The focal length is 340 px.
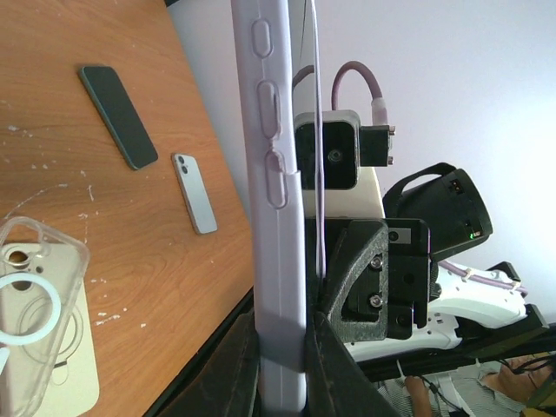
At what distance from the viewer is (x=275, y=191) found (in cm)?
7.2

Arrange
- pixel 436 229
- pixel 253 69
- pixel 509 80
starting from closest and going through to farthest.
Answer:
pixel 253 69, pixel 436 229, pixel 509 80

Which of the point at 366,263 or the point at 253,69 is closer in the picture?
the point at 253,69

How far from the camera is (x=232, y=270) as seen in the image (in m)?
0.65

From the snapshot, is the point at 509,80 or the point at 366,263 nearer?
the point at 366,263

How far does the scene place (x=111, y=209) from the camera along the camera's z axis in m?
0.41

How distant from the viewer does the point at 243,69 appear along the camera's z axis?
0.226ft

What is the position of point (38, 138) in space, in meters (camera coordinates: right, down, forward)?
(-0.244, -0.073, 0.347)

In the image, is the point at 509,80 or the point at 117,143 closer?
the point at 117,143

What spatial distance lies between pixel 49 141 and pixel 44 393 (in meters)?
0.24

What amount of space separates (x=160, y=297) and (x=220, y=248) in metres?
0.20

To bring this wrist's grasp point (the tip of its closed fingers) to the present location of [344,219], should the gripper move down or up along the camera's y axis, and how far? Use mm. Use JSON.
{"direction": "up", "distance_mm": 29}

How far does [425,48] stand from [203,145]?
0.50 metres

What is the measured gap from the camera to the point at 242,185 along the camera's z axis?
2.725 feet

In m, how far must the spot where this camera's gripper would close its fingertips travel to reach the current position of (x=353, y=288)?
0.10

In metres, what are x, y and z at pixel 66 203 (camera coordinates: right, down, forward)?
(-0.219, -0.006, 0.353)

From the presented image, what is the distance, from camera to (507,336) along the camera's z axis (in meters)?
0.42

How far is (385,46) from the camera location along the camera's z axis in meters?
0.71

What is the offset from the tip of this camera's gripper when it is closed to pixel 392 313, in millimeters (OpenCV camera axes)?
(66, 24, 99)

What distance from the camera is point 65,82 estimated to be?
406 mm

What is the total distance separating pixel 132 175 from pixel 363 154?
1.215 ft

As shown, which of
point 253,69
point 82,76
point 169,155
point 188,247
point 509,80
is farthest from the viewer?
point 509,80

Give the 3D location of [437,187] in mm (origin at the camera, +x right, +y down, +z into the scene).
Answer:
(127, -17, 264)

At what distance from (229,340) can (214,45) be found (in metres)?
0.85

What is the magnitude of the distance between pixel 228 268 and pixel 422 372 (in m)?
0.50

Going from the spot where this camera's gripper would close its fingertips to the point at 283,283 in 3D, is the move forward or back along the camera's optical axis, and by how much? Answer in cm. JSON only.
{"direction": "back", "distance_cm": 2.0}

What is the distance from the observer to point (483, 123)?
686 millimetres
